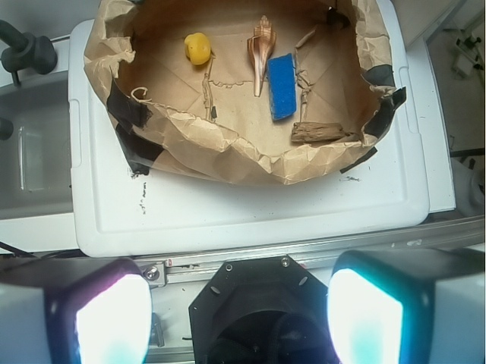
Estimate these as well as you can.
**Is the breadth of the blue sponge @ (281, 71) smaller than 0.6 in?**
No.

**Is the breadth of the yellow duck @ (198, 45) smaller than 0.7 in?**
No.

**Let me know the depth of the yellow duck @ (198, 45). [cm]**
27.3 cm.

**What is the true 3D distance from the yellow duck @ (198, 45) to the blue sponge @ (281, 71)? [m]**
0.096 m.

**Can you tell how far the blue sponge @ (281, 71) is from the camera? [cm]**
27.3 cm.

